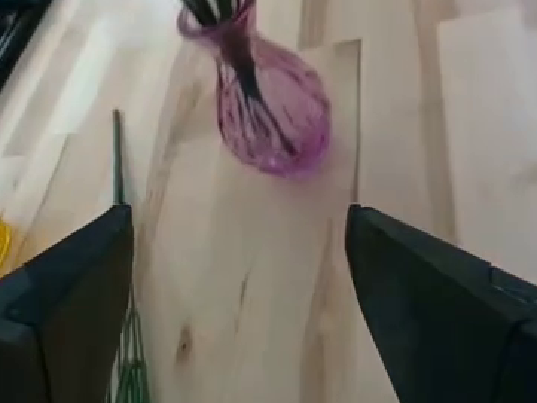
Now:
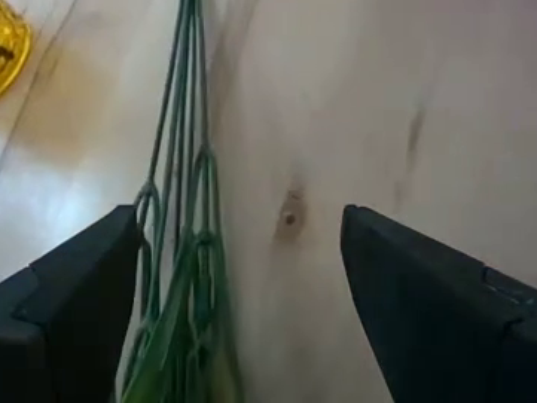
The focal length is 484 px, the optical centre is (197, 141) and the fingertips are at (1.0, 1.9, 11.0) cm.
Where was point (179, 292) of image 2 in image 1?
[122, 397]
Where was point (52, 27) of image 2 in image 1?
[26, 225]
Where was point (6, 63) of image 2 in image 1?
out of view
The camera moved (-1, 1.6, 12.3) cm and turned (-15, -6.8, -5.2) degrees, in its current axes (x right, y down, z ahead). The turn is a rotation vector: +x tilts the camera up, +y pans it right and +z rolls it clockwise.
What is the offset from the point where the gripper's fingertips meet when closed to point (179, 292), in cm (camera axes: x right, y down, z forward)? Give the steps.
Match in image 1: (122, 397)
Lens distortion: too large to triangulate
Depth by eye ≈ 14.1 cm
Right of the camera = (x − centre x) × depth / focal length = (179 − 197) × 14.1 / 484 = -0.5 cm
Down from the camera = (y − centre y) × depth / focal length = (292 − 141) × 14.1 / 484 = 4.4 cm
Offset = (right, down, depth) − fingertips = (-0.5, 4.4, 14.1) − (1.0, 1.9, 11.0) = (-1.5, 2.5, 3.1) cm
Between the fingers? no
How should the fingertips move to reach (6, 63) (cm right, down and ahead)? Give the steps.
Match in image 1: out of view, so can't triangulate
Depth by eye ≈ 23.8 cm
Right of the camera = (x − centre x) × depth / focal length = (6 − 197) × 23.8 / 484 = -9.4 cm
Down from the camera = (y − centre y) × depth / focal length = (63 − 141) × 23.8 / 484 = -3.8 cm
Offset = (right, down, depth) − fingertips = (-9.4, -3.8, 23.8) − (1.0, 1.9, 11.0) = (-10.4, -5.7, 12.8) cm
Between the fingers? no
